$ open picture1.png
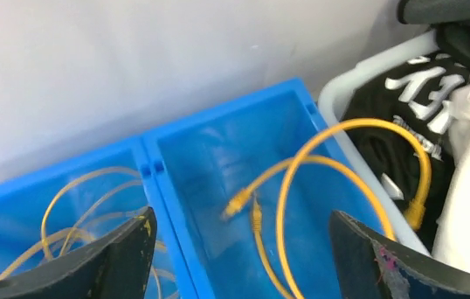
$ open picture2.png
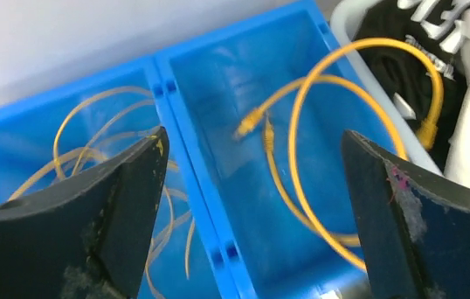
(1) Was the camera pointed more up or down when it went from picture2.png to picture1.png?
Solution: Up
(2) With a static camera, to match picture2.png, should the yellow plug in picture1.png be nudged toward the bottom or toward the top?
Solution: Toward the top
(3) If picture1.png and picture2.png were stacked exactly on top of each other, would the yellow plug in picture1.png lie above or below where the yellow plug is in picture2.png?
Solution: Below
